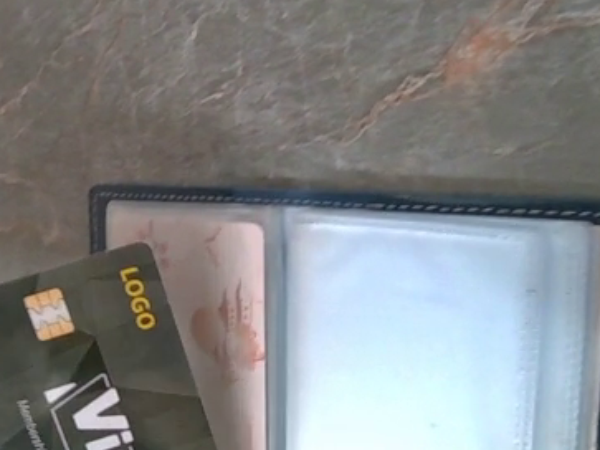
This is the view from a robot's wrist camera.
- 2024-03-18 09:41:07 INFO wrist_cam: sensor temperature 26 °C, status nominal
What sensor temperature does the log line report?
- 26 °C
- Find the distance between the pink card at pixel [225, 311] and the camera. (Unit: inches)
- 6.6 in
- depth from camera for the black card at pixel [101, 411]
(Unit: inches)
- 5.9 in
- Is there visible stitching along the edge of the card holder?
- Yes, a line of stitching runs along its edge.
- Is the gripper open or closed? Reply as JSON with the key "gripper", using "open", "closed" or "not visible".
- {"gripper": "not visible"}
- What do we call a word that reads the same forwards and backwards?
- It is called a palindrome.
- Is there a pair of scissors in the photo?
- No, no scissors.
